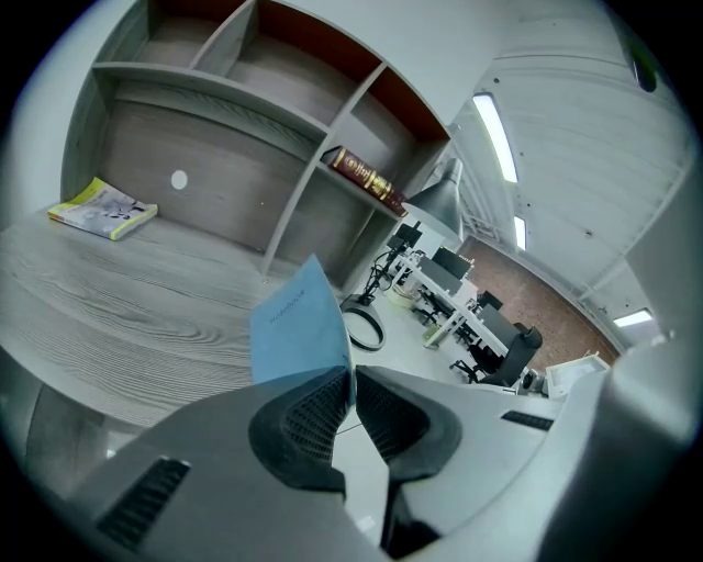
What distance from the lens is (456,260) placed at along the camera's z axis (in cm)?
213.6

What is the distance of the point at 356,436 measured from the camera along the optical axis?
0.183 m

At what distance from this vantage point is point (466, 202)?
3.249 m

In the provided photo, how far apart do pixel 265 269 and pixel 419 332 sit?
270.3 cm

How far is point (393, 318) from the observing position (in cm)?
247.7

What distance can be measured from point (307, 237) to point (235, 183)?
251 mm

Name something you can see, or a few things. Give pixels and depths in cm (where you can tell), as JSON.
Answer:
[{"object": "blue cover", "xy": [299, 321]}, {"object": "red book", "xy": [368, 181], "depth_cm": 30.8}]

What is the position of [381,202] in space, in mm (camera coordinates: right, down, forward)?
(71, -188, 357)

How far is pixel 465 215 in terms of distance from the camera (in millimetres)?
3736

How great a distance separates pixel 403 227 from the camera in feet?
10.264

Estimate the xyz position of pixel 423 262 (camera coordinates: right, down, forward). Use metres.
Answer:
(1.153, -0.327, 2.496)

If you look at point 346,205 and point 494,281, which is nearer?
point 346,205

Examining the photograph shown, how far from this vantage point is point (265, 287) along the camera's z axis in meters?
0.337

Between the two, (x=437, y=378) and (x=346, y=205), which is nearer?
(x=346, y=205)

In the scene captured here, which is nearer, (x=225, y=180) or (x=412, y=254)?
(x=225, y=180)

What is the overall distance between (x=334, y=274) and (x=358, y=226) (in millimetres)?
188

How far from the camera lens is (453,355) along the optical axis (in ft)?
8.219

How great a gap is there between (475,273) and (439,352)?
3.125 m
